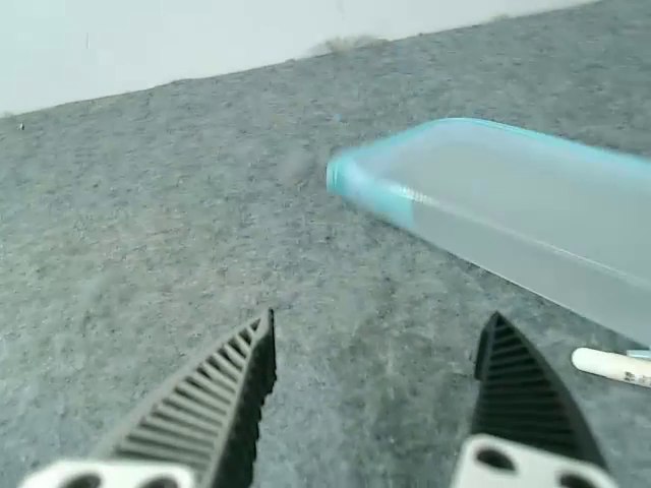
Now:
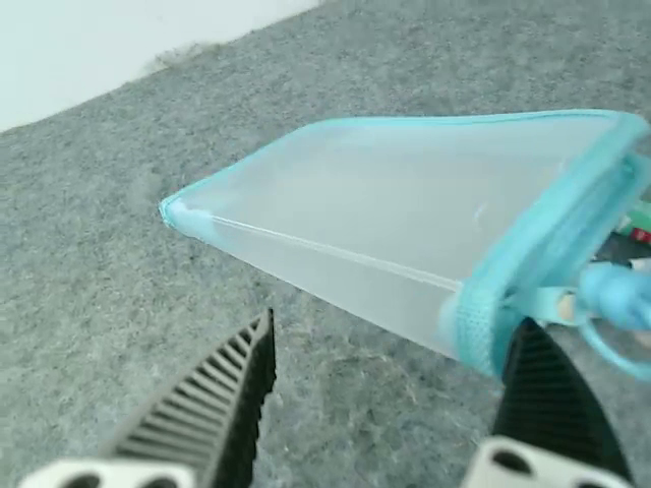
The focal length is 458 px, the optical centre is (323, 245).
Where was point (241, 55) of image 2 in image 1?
[405, 55]
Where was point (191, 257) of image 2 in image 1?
[327, 237]
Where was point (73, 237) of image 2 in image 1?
[222, 191]
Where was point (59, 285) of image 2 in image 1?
[204, 231]
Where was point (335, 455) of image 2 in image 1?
[438, 464]
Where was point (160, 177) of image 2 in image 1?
[309, 155]
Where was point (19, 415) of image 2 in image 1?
[153, 336]
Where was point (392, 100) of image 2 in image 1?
[555, 132]
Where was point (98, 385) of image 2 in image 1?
[225, 329]
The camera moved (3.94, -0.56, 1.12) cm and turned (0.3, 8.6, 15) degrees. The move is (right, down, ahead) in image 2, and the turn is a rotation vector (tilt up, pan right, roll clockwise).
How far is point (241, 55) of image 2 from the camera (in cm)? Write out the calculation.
Match in image 1: (405, 55)
Lens distortion: small
Without the rotation = (405, 55) rotated by (-0.3, -8.6, -15) degrees = (285, 53)
Parallax in x = 285 - 241 = 44 px
Pixels from centre = 285 - 323 = -38 px
Depth = (focal length * move right - pixels from centre * move ahead) / parallax = (458 * 3.94 - (-38) * 1.12) / 44 = (1804.52 - (-42.56)) / 44 = 1847.08 / 44 = 42.0 cm
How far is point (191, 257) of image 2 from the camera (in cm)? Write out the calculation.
Match in image 1: (327, 237)
Lens distortion: small
Without the rotation = (327, 237) rotated by (-0.3, -8.6, -15) degrees = (257, 248)
Parallax in x = 257 - 191 = 66 px
Pixels from centre = 257 - 323 = -66 px
Depth = (focal length * move right - pixels from centre * move ahead) / parallax = (458 * 3.94 - (-66) * 1.12) / 66 = (1804.52 - (-73.92)) / 66 = 1878.44 / 66 = 28.5 cm
